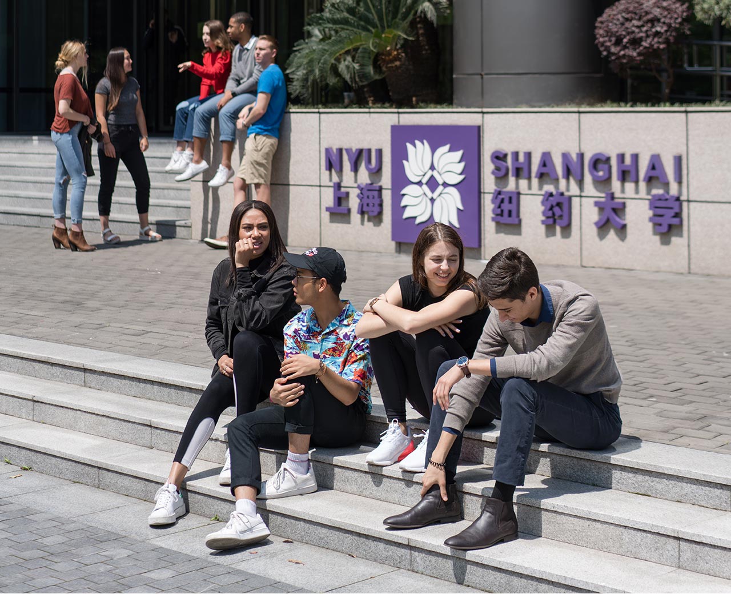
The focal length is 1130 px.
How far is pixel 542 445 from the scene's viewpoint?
489cm

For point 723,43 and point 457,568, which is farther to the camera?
point 723,43

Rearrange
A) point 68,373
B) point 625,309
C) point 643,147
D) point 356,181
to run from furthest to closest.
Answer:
point 356,181
point 643,147
point 625,309
point 68,373

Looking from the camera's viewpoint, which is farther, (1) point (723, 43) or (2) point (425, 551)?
(1) point (723, 43)

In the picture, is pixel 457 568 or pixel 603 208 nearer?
pixel 457 568

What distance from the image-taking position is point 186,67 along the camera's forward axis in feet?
45.5

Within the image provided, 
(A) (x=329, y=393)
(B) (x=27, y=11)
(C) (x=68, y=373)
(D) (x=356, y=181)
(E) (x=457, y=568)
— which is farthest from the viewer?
(B) (x=27, y=11)

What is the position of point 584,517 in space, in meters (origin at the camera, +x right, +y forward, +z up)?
(0.87, 4.45, -0.87)

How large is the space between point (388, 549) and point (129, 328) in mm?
3894

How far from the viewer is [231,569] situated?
15.4 ft

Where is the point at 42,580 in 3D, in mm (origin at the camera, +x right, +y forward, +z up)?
(-1312, 4570, -1149)

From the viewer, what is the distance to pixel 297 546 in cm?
500

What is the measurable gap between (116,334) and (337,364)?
118 inches

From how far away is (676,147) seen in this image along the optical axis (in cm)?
1005

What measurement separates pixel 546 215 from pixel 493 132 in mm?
1019

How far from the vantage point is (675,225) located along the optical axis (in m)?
10.1

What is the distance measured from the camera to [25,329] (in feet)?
26.4

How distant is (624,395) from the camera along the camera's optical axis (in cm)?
594

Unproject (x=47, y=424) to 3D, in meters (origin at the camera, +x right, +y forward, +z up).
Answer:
(-1.91, 6.76, -0.77)

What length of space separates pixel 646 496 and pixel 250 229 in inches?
94.1

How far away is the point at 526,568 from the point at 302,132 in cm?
884

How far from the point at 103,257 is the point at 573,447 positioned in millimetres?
8049

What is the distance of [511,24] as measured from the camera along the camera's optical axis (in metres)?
12.7
